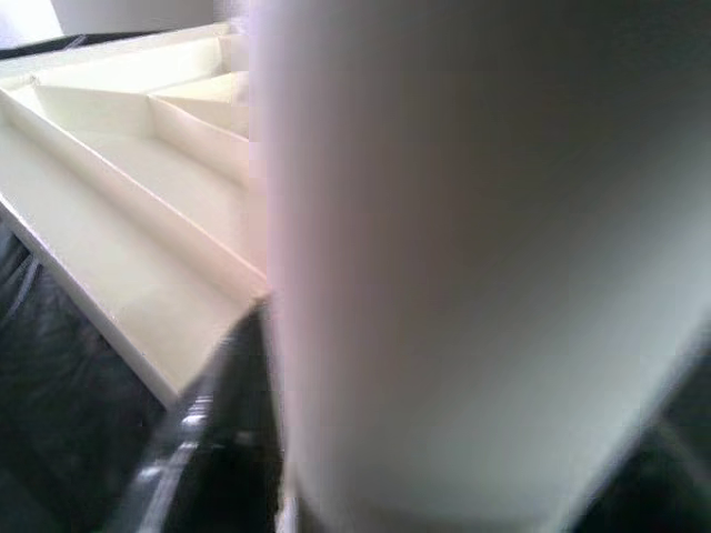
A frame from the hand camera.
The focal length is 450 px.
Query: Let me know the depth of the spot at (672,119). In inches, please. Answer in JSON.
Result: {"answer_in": 1.5}
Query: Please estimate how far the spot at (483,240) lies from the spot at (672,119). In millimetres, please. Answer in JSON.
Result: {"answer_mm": 19}
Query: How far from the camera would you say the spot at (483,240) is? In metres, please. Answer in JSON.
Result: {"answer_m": 0.045}
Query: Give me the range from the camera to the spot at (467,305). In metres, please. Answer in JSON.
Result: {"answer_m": 0.049}
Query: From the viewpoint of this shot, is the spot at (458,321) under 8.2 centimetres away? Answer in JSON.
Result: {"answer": true}
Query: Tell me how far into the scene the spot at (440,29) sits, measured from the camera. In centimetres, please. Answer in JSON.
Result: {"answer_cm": 3.8}
